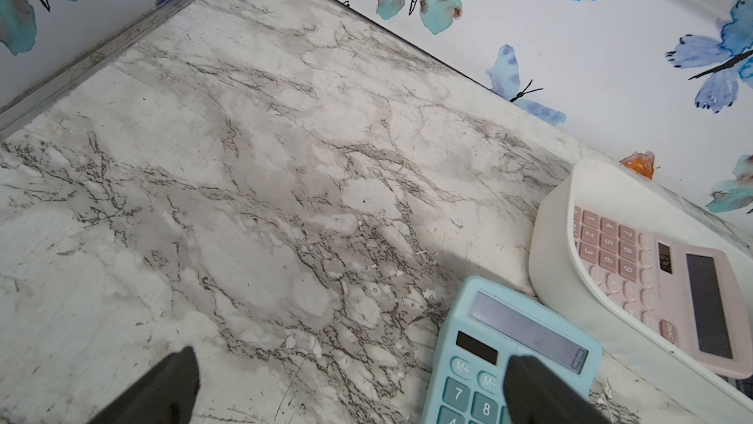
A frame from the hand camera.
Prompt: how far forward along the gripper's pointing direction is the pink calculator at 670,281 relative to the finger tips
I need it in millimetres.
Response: 168 mm

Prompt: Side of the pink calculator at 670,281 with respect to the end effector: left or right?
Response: right

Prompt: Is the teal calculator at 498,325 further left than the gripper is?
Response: no

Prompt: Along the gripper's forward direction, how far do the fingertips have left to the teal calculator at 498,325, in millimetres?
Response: 109 mm

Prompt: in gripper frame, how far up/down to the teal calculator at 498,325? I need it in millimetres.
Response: 109 mm down

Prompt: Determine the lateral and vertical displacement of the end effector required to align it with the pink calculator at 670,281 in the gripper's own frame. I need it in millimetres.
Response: 291 mm right and 125 mm down

